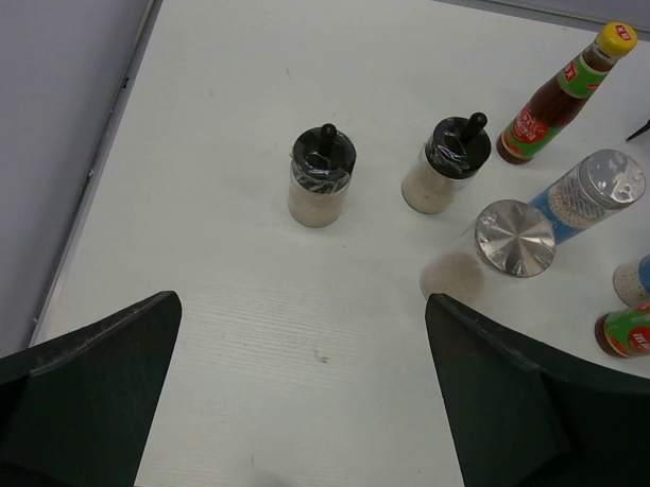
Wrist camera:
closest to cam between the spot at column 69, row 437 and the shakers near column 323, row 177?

The spot at column 69, row 437 is in front.

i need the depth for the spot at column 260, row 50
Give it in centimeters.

Depth: 57.0 cm.

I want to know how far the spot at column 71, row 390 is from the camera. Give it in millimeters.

Its depth is about 81 mm.

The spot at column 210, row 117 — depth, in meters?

0.524 m from the camera.

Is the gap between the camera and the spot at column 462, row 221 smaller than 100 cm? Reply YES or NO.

YES

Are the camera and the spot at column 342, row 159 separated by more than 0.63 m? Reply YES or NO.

NO

